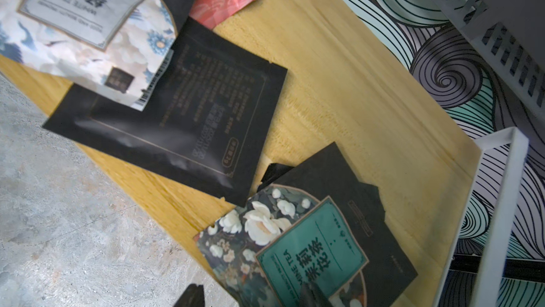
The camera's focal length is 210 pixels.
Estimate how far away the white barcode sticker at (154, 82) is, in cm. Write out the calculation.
Physical span ~ 3.3 cm
Edges: (136, 109), (172, 56)
Span in the image = sqrt((172 - 136)**2 + (109 - 56)**2) = 64 px
Depth = focal length * physical span / span in the image = 210 * 3.3 / 64 = 10.8 cm
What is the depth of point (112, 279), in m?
0.356
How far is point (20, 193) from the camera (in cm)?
34.6
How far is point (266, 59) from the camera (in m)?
0.125
